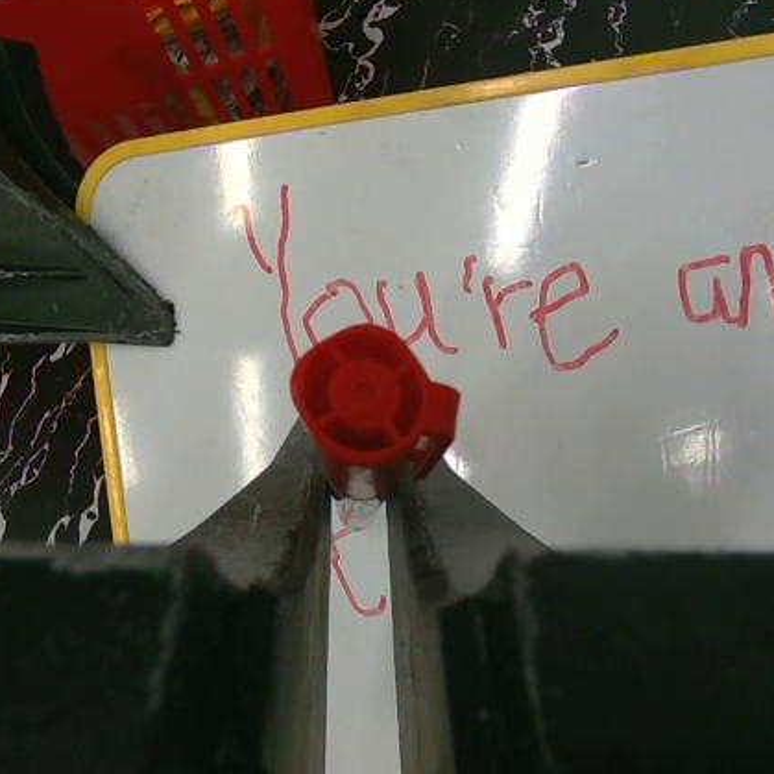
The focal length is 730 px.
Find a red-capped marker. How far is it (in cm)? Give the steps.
Location: (366, 403)
Edge pixels: (314, 439), (429, 376)
Size in pixels = √((429 − 314)² + (439 − 376)²) = 131 px
Actual size ≈ 1.3 cm
Depth = focal length × actual size / size in pixels = 730 × 1.3 / 131 = 7.2 cm
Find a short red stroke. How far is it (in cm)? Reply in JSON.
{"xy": [346, 588], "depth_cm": 24.3}
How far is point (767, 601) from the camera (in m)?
0.033
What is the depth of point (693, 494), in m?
0.211
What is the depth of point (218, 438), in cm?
25.0
